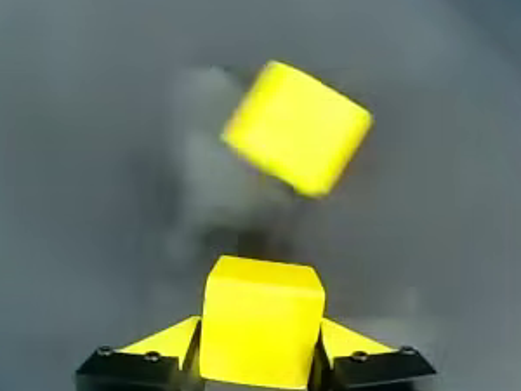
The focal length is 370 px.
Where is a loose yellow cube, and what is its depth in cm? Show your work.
Position in the image: (296, 127)
Edges: (244, 97), (349, 161)
Size in pixels = √((349 − 244)² + (161 − 97)²) = 123 px
Real size ≈ 3.9 cm
Distance from the camera = focal length × real size ÷ size in pixels = 370 × 3.9 ÷ 123 = 11.7 cm
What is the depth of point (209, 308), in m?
0.09
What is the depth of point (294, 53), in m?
0.14
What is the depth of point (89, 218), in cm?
14.2
